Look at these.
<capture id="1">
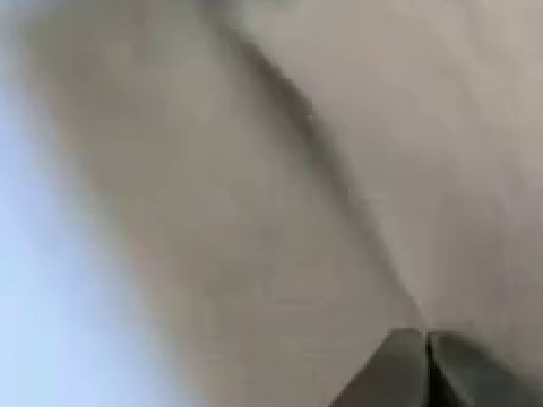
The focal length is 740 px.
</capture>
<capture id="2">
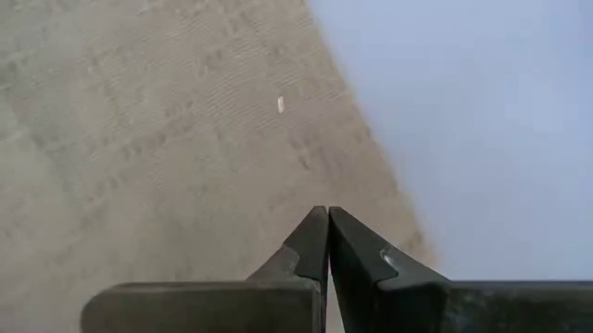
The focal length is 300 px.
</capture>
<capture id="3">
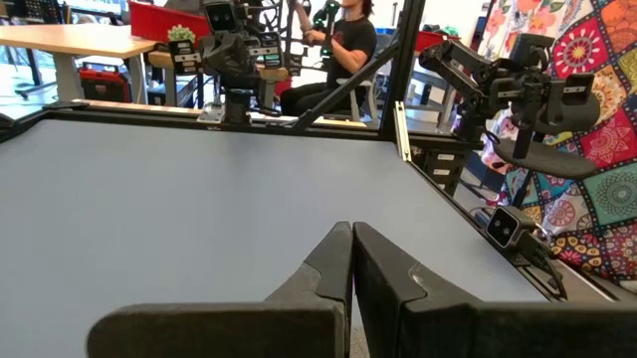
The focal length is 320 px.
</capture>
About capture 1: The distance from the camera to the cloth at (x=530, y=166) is 11cm.
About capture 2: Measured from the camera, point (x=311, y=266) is 6cm away.
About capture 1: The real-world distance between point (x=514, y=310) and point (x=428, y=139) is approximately 3cm.
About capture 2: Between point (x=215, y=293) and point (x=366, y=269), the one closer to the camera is point (x=215, y=293).
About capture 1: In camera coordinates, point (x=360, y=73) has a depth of 12cm.
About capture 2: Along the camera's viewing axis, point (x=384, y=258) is 7cm out.
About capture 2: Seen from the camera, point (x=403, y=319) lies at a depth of 5cm.
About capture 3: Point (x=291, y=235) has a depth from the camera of 39cm.
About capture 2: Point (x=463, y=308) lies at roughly 4cm from the camera.
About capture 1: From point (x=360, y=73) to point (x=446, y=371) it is 6cm.
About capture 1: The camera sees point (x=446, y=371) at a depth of 9cm.
